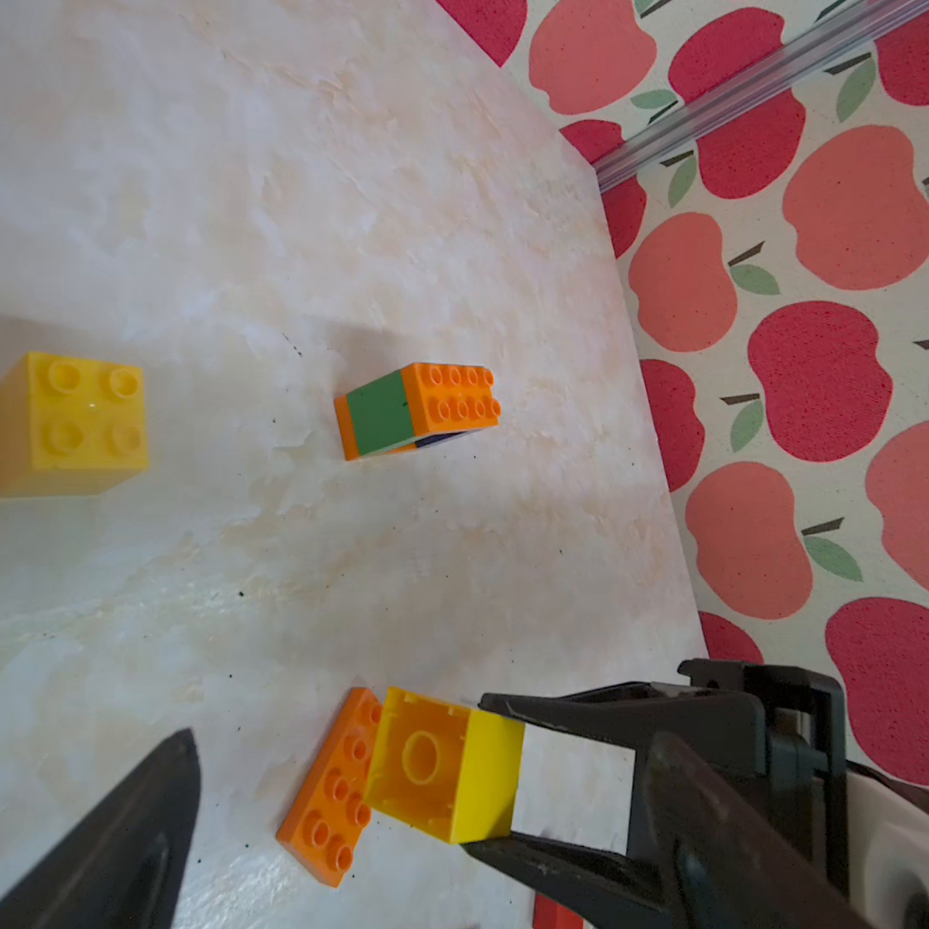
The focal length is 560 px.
Q1. When a scanner sweeps this picture from top to bottom, does it reach the orange brick @ (320,835) earlier than the yellow brick @ (65,403)?
A1. no

Q2. If the yellow brick @ (65,403) and the orange brick @ (320,835) swapped places, which one would move rightward in the picture, the orange brick @ (320,835) or the yellow brick @ (65,403)?
A2. the yellow brick

Q3. In a frame centered on the orange brick @ (320,835) with image x pointing right, is the x coordinate of the yellow brick @ (65,403) positive or negative?
A3. negative

